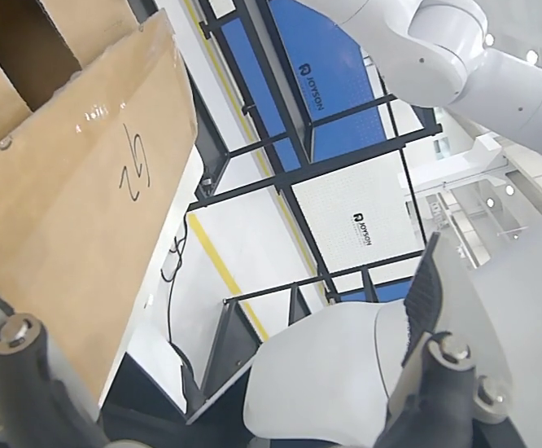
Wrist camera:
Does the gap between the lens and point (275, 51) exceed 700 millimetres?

Yes.

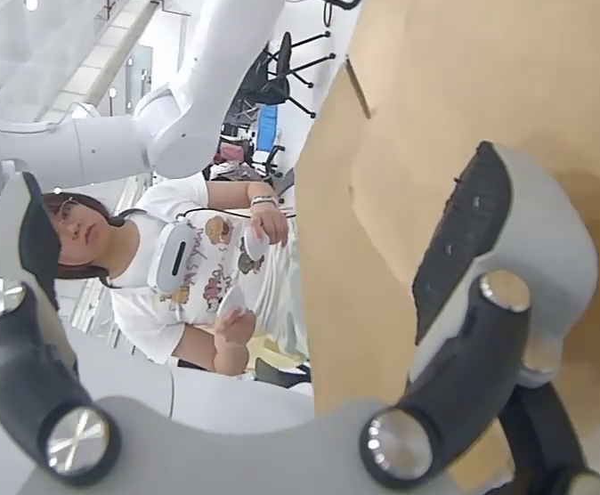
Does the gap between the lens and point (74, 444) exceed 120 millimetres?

No.

